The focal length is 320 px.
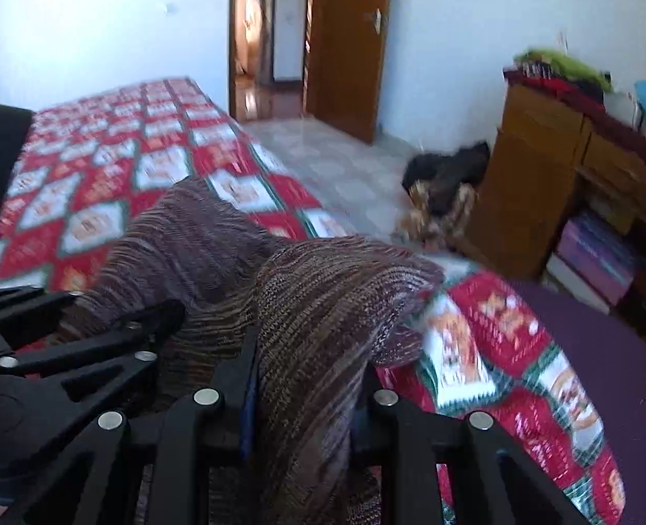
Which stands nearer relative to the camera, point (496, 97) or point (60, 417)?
point (60, 417)

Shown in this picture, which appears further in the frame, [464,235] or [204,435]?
[464,235]

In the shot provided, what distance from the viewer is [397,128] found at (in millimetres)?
2030

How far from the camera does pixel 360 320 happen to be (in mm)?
89

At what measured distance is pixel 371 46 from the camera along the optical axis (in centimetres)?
180.8

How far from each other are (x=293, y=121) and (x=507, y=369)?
2.774 meters

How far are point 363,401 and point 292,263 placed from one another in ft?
0.186

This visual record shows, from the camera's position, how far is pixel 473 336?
0.697ft

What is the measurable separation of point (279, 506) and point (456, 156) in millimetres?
1578

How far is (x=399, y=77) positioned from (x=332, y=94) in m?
0.699

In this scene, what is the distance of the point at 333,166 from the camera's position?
184.7 cm

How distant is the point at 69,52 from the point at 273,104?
7.414 feet

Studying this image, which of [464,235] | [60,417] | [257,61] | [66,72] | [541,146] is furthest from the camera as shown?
[257,61]

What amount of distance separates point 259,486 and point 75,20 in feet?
8.300

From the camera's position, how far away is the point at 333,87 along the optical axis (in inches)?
91.06

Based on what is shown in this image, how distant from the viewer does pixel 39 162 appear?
1.432ft

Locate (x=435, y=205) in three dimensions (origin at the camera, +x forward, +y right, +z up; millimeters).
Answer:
(1241, 464, 227)

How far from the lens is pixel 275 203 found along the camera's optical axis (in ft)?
1.154

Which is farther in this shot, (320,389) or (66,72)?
(66,72)

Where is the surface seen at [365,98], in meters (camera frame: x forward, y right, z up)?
(2.062, 0.325, 1.162)

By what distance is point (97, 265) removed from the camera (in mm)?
246

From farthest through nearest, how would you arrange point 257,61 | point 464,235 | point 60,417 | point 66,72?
point 257,61 → point 66,72 → point 464,235 → point 60,417

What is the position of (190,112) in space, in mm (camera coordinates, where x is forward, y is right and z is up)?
(650, -307, 357)
